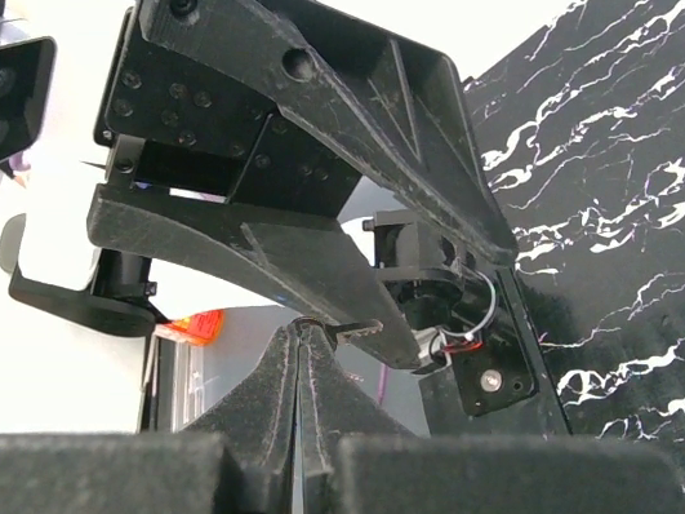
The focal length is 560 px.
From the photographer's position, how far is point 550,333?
0.482 metres

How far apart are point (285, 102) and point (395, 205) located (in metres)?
0.532

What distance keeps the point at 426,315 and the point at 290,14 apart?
33.8cm

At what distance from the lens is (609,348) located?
444mm

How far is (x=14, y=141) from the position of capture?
6.62 inches

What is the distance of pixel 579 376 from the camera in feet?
1.479

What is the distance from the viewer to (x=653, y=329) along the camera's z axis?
0.426 meters

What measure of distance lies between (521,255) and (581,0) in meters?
0.282

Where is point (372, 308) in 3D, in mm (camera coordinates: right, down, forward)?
(10, 17, 190)

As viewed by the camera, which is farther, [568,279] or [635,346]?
[568,279]

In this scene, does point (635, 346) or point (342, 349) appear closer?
point (635, 346)

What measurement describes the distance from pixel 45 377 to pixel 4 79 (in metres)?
2.315

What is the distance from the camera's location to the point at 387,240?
45.8cm

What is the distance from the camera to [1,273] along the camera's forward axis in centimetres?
222.0

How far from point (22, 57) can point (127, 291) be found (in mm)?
311

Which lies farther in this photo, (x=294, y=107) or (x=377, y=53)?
(x=377, y=53)

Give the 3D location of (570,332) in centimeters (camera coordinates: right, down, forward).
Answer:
(18.6, 6.2, 47.0)

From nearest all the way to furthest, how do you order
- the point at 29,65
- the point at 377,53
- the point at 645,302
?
the point at 29,65 → the point at 377,53 → the point at 645,302

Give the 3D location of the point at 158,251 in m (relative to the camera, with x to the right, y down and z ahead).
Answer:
(-0.064, -0.002, 0.189)

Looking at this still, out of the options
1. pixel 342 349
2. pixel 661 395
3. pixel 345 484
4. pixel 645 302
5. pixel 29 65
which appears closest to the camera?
pixel 345 484

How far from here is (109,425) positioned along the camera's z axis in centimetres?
221.8

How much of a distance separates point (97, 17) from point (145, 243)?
7.1 cm

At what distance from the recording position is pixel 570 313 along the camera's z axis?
0.476m
